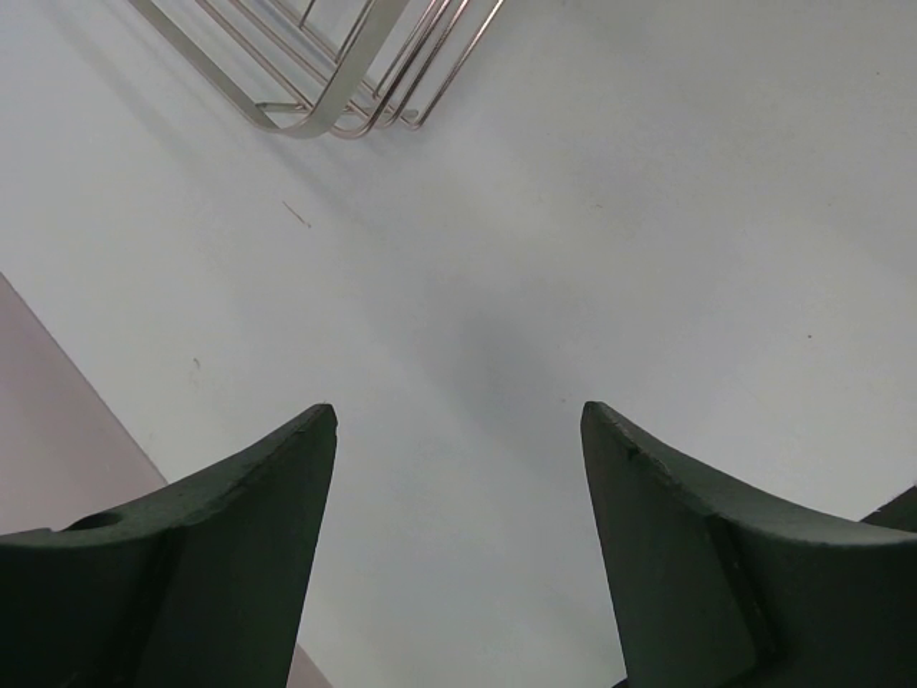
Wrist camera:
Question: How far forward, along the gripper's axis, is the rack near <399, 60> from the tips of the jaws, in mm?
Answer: 202

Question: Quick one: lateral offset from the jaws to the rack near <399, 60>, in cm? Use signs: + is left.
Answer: 2.9

